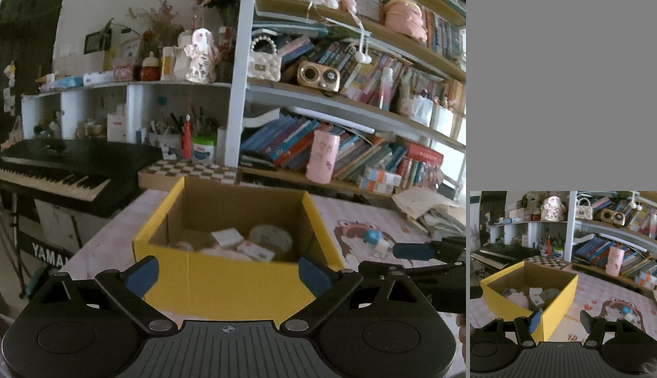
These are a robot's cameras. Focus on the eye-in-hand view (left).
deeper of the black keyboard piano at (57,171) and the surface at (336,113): surface at (336,113)
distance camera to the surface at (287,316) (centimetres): 26.3
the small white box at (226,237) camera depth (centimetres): 41.0
